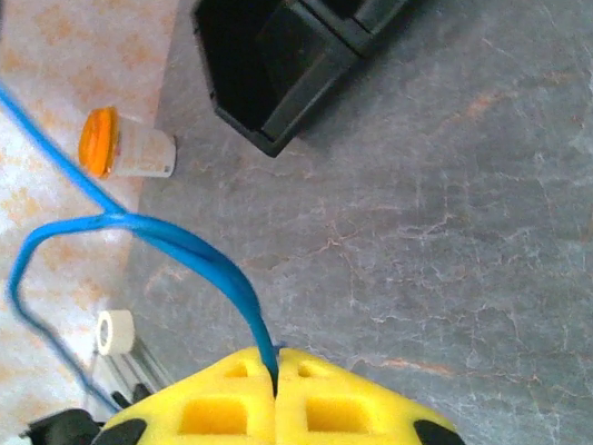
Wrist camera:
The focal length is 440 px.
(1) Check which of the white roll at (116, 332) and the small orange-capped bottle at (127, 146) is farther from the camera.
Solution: Of the white roll at (116, 332) and the small orange-capped bottle at (127, 146), the camera is farther from the white roll.
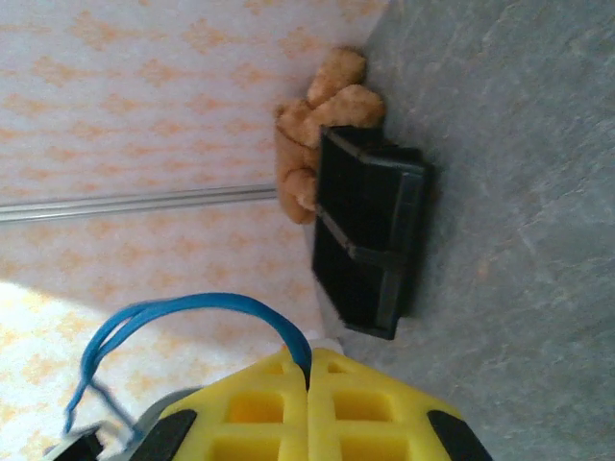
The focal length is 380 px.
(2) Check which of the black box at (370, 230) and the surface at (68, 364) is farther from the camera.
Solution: Of the black box at (370, 230) and the surface at (68, 364), the camera is farther from the surface at (68, 364).
